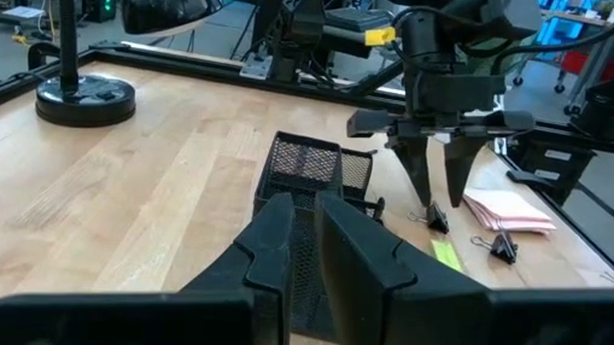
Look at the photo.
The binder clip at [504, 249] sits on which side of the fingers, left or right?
It's right for the binder clip at [504, 249].

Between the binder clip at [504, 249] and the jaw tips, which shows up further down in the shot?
The binder clip at [504, 249] is further down in the shot.

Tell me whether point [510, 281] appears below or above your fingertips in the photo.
In the photo, point [510, 281] is below the fingertips.

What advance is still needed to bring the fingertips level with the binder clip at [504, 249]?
The binder clip at [504, 249] is 8.9 in ahead.

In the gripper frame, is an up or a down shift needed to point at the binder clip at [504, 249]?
The gripper should go down.

